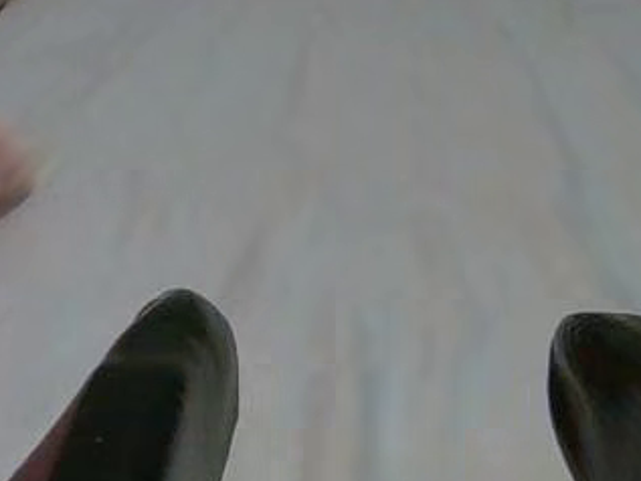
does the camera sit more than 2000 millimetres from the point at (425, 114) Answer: no
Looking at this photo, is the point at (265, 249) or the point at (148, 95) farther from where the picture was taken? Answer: the point at (148, 95)
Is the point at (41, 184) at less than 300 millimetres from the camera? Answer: no
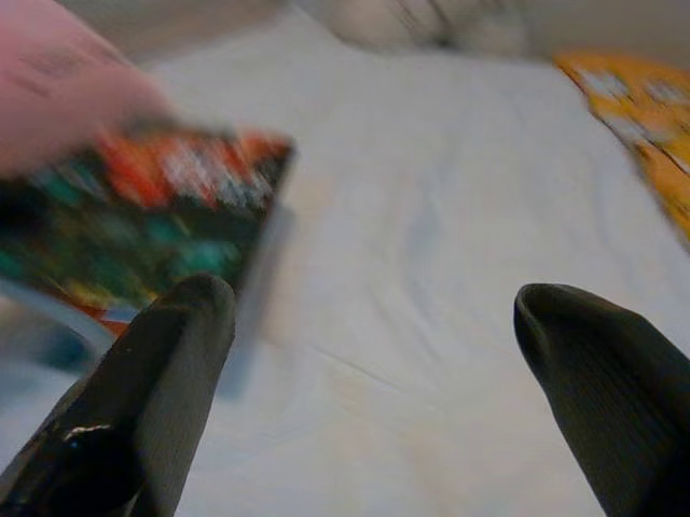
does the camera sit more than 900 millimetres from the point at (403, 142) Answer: no
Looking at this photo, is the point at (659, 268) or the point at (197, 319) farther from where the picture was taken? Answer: the point at (659, 268)
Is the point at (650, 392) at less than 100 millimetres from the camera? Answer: yes
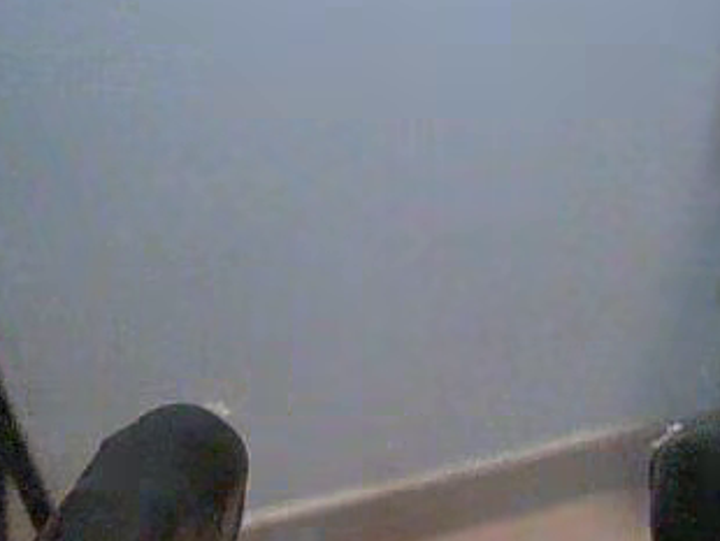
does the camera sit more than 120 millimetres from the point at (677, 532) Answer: no
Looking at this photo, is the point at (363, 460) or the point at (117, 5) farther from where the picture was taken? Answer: the point at (363, 460)
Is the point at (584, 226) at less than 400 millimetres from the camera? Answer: no
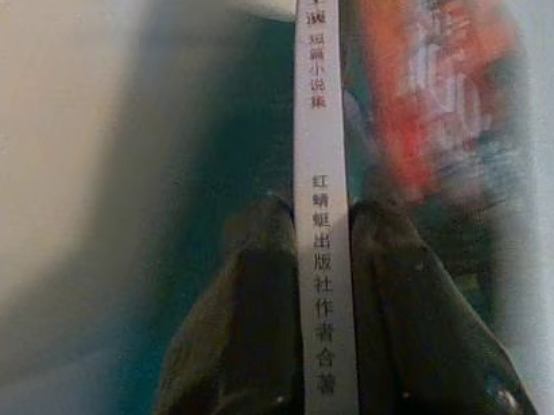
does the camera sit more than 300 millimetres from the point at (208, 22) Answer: no
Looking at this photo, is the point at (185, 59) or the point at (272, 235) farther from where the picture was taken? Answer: the point at (185, 59)
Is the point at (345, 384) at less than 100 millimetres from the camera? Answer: yes
